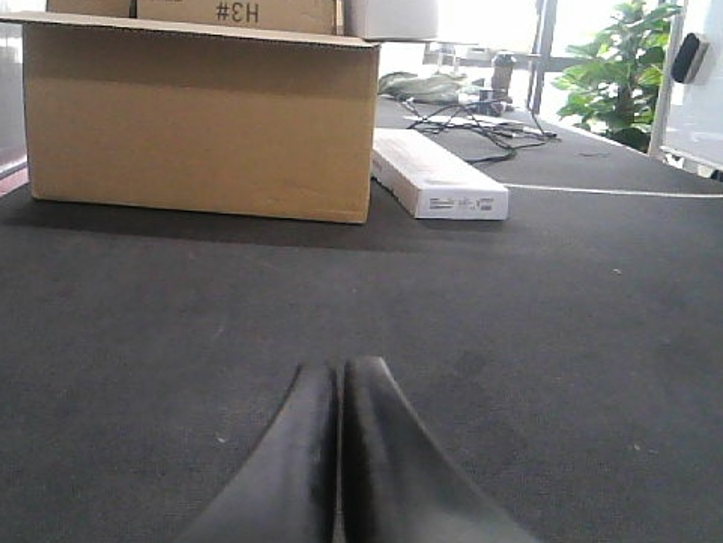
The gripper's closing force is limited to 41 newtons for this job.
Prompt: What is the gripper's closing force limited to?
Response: 41 newtons

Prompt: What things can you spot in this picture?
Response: There are cardboard boxes, a long white box, tangled cables, a leafy plant, part of a whiteboard and dark gripper fingers.

Prompt: Camera-to-point at <356, 259> range in cm? Digits only.
Response: 85.4

Prompt: Does the point at <116, 78> lie farther from the camera than the point at <713, 450>? Reply YES or NO.
Response: YES

Prompt: What distance separates the spot near <200, 122> from the camera in cm? Digits only.
Response: 93.1

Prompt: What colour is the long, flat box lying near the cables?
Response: White

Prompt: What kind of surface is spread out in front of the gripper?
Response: A flat, dark surface

Prompt: Given the point at <14, 72> and the point at <95, 127>, return the one closer to the camera.
Response: point at <95, 127>

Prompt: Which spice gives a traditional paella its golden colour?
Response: Saffron

